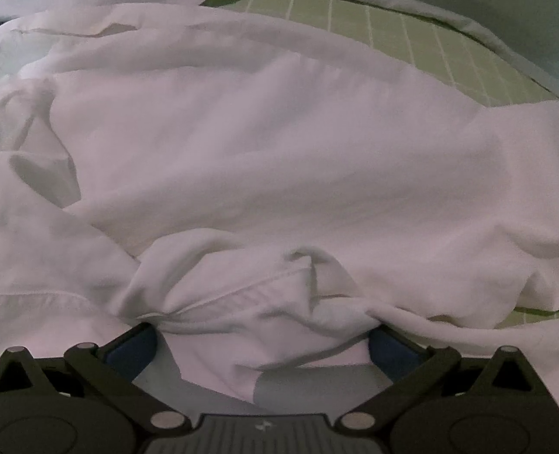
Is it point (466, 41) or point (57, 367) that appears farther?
point (466, 41)

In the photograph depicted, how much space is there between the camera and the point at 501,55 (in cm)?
29.5

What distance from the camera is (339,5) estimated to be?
279 millimetres

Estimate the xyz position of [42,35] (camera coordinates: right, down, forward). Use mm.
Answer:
(-223, -192, 209)

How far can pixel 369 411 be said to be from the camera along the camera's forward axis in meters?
0.062

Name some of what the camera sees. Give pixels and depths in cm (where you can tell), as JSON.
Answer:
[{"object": "green gridded mat", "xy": [414, 40], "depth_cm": 27.1}, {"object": "white garment", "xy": [246, 161]}]

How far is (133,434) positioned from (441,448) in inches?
2.37

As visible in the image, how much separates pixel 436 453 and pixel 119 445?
0.060 m

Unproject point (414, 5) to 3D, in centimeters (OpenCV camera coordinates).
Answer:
(16.1, -26.4, 29.3)

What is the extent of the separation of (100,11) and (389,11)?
0.979ft

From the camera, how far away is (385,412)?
61mm

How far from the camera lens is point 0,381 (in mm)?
56

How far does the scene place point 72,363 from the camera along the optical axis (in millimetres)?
73

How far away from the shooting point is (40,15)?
202 millimetres

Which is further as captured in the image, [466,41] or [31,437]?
[466,41]

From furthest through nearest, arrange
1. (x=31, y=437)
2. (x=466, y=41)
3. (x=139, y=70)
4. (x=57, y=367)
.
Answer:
(x=466, y=41)
(x=139, y=70)
(x=57, y=367)
(x=31, y=437)

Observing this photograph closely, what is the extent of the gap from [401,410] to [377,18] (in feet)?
1.138

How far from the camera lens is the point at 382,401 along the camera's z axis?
6.5 cm
